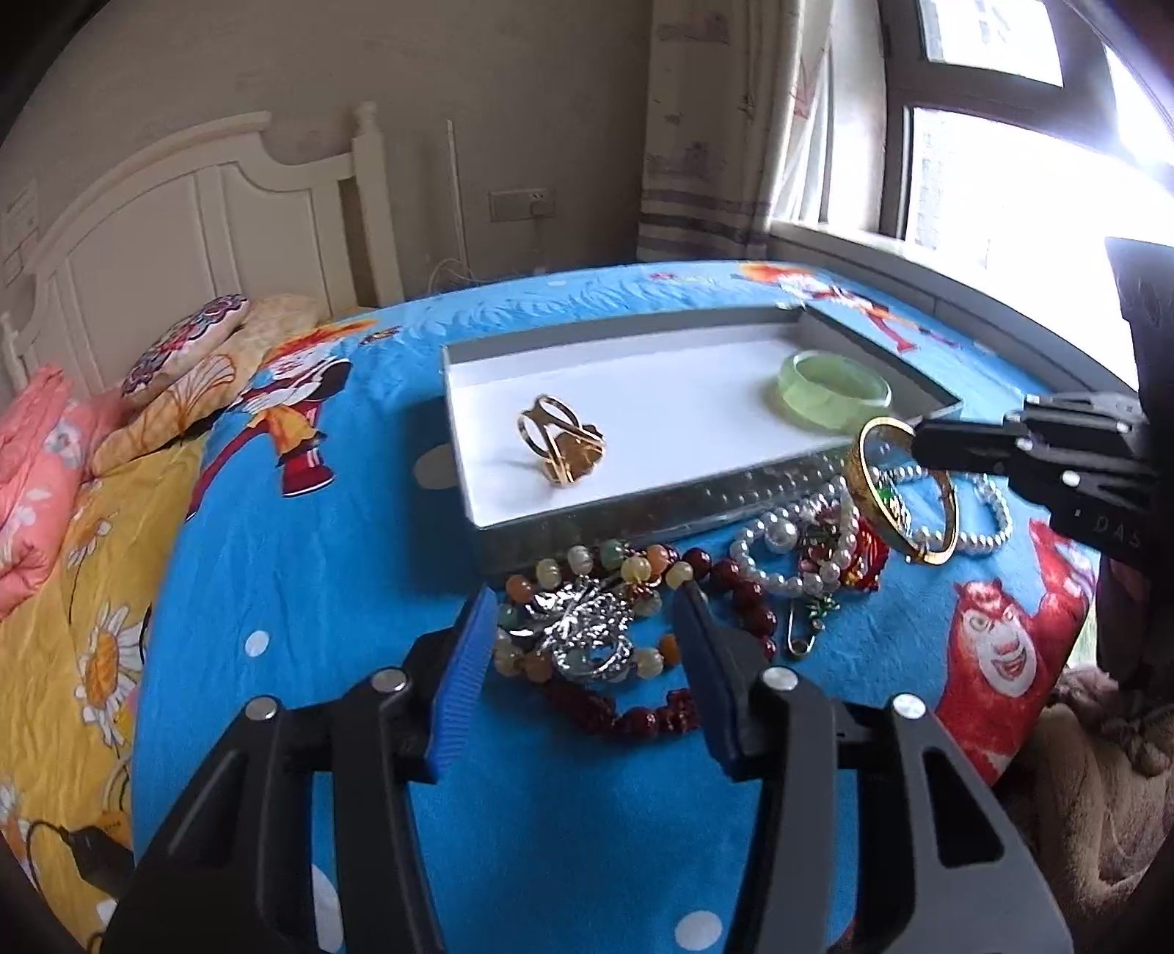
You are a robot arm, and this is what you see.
[request] What's the depth to the gold clip located at (572, 455) in centimetres?
[reply] about 20.1 centimetres
[request] What would you say the width of the gold clip located at (572, 455) is in centimetres?
[reply] about 2.5 centimetres
